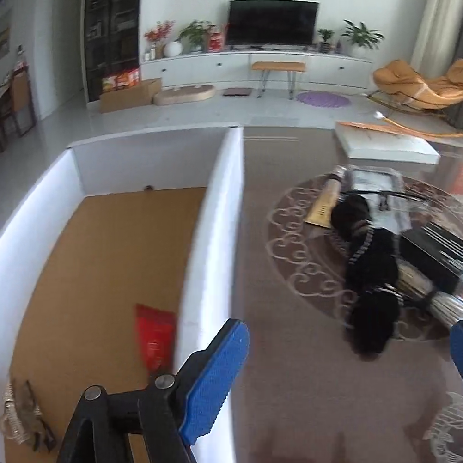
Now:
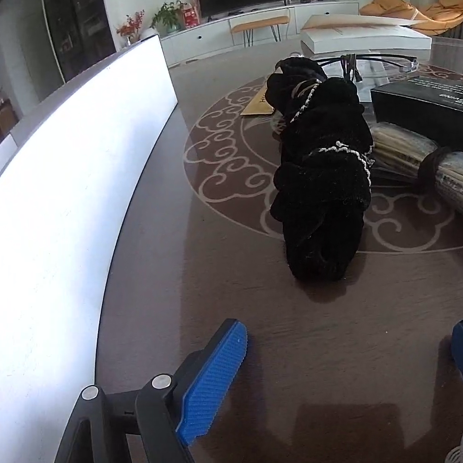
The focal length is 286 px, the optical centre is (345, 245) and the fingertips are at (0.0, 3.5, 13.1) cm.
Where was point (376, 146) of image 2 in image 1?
[399, 279]
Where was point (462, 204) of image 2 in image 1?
[441, 320]
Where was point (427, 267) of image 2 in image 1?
[419, 349]
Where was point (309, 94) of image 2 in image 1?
[366, 238]
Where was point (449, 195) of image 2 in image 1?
[435, 314]
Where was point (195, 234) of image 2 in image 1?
[294, 317]
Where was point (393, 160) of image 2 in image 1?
[407, 288]
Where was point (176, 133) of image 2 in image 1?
[253, 221]
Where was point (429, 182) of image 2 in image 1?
[425, 304]
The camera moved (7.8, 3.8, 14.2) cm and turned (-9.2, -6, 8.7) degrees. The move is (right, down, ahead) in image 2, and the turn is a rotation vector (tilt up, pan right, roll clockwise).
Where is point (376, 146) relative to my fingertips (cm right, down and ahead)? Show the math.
Same point in image 1: (399, 279)
Lens distortion: too large to triangulate
Estimated depth: about 17.3 cm
Right of the camera: about 2.0 cm
Down from the camera: about -6.3 cm
From the fingertips = (right, down, depth) - fingertips = (2.0, -6.3, 17.3) - (0.0, 3.5, 13.1) = (2.0, -9.8, 4.2) cm
Is that point where the fingertips would close? no
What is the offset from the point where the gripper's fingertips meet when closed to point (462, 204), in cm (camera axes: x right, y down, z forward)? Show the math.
Same point in image 1: (441, 320)
Lens distortion: too large to triangulate
Estimated depth: about 14.7 cm
Right of the camera: about 6.5 cm
Down from the camera: about -2.3 cm
From the fingertips = (right, down, depth) - fingertips = (6.5, -2.3, 14.7) - (0.0, 3.5, 13.1) = (6.5, -5.8, 1.6) cm
Is that point where the fingertips would close? no
